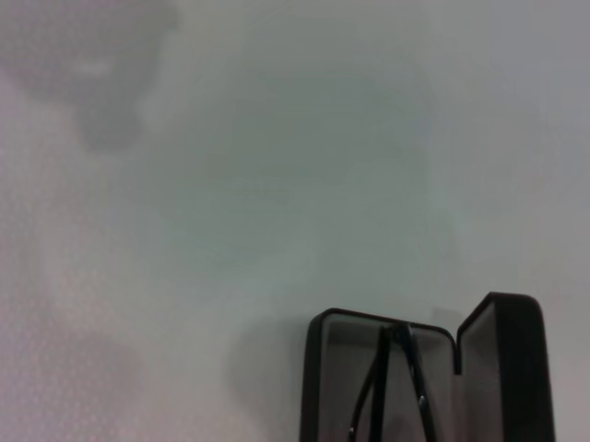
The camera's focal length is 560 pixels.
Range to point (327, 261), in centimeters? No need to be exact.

around 26 cm

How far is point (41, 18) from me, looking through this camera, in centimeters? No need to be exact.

around 25 cm

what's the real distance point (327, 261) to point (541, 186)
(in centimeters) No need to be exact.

around 16 cm

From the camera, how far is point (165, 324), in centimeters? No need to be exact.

around 22 cm

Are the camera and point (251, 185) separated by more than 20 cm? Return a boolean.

true

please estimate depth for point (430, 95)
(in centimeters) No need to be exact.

around 33 cm

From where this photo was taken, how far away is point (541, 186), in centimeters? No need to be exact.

around 34 cm

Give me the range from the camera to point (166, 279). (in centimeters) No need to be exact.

around 23 cm

